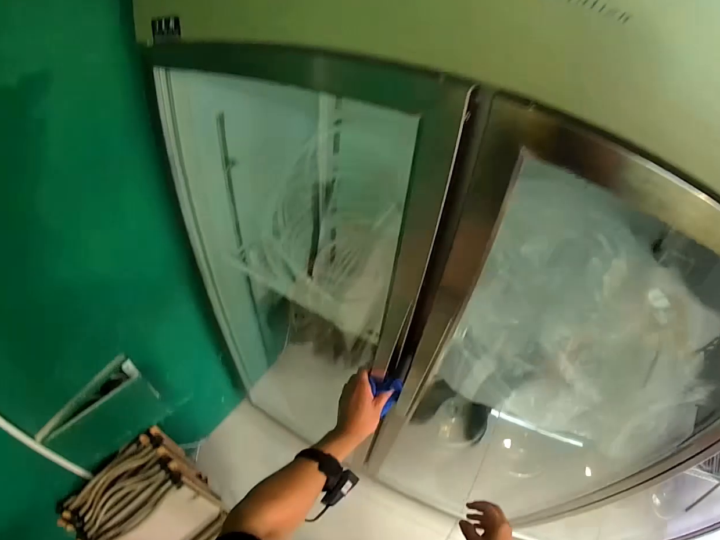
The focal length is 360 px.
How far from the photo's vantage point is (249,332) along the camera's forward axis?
113.2cm

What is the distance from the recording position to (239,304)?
102.1 centimetres

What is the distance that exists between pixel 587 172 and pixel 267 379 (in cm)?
135.2

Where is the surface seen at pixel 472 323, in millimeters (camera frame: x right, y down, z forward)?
(180, 87, 552)

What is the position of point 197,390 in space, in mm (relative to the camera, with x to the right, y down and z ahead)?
(-559, 425, 1098)

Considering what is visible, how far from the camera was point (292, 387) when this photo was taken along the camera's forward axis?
137.8 centimetres

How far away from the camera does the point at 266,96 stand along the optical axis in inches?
27.89

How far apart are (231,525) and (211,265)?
638 millimetres

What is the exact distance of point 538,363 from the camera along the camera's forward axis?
546 mm

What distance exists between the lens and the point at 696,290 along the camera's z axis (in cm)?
165.9

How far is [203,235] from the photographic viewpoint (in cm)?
78.2

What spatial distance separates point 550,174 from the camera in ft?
1.51

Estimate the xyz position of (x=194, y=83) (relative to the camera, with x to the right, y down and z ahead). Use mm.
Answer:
(-321, -353, 566)

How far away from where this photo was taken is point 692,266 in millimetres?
1534
